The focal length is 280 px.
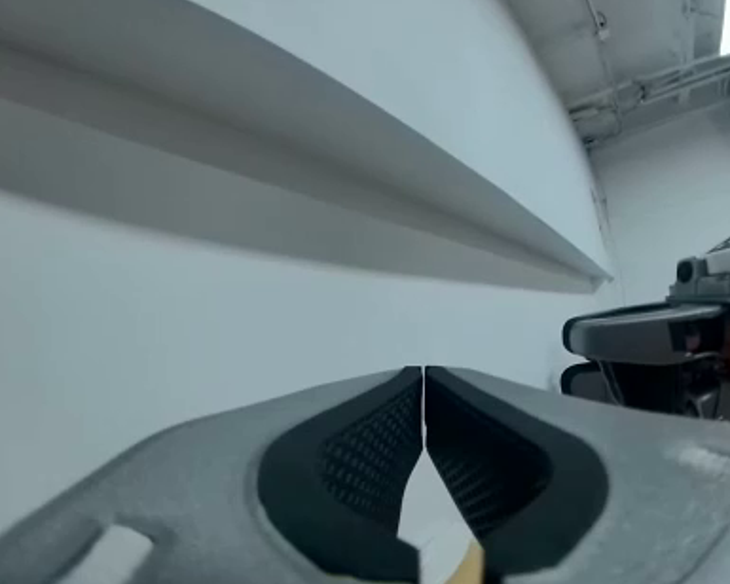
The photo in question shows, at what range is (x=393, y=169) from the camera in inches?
17.31

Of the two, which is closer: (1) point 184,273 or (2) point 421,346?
(1) point 184,273

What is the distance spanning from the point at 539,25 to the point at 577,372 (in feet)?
6.767

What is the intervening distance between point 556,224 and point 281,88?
2.701ft

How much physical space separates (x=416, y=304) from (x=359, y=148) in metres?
0.301

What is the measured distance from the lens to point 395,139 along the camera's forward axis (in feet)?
1.149

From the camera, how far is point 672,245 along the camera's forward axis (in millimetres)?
1633

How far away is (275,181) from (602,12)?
89.94 inches

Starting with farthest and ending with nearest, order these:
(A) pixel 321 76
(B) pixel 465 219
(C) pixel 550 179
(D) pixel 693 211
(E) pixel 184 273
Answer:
(D) pixel 693 211, (C) pixel 550 179, (B) pixel 465 219, (E) pixel 184 273, (A) pixel 321 76

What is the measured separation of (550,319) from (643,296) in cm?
192.4

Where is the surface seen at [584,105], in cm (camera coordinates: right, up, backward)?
(185.9, 156.7, -164.0)

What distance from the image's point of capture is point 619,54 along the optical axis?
1.088m

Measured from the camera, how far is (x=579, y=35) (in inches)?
41.63

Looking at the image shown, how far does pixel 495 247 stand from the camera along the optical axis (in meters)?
0.786

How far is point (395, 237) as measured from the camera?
52.6 cm

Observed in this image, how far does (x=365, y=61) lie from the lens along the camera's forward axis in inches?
10.91

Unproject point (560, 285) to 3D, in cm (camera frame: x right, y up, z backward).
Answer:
(92.2, -0.3, -117.5)

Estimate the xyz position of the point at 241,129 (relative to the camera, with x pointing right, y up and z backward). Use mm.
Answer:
(-178, 210, -348)

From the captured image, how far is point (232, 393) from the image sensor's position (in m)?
0.341

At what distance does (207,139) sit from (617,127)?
129.85 inches

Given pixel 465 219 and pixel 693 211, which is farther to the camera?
pixel 693 211

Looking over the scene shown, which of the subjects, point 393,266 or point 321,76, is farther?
point 393,266

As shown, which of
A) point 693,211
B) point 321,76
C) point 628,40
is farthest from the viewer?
point 693,211
